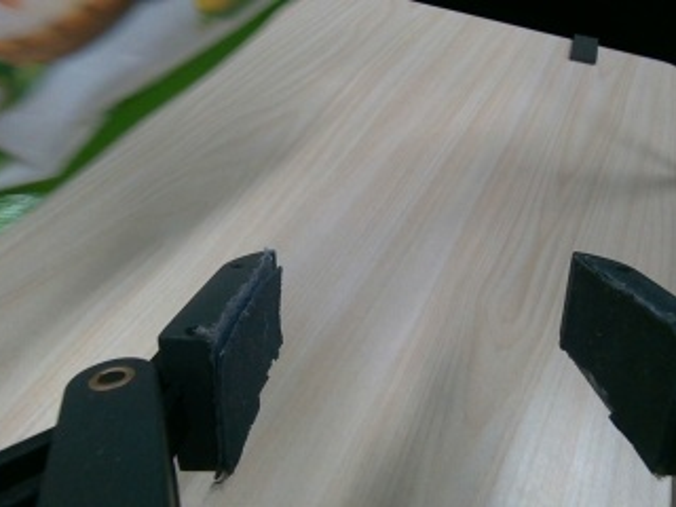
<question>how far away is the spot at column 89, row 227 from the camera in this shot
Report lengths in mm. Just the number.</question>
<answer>233</answer>
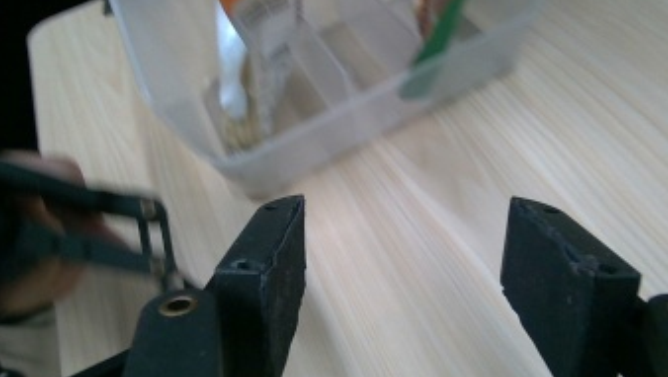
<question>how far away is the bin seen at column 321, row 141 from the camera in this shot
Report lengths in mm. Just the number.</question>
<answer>255</answer>
